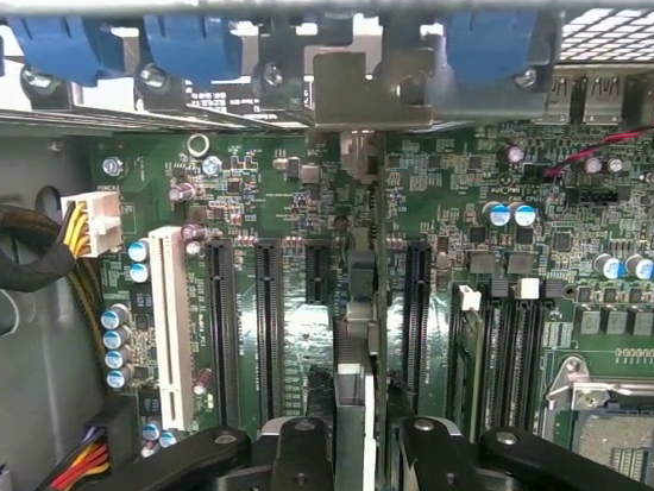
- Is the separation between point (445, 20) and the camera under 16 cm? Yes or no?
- yes
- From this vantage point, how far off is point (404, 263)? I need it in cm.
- 19.2 cm, roughly.
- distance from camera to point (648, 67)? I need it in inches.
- Its depth is about 5.7 in.
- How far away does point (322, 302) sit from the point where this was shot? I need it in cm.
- Maybe 19.6 cm.
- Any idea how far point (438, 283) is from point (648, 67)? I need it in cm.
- Somewhere around 10.3 cm.
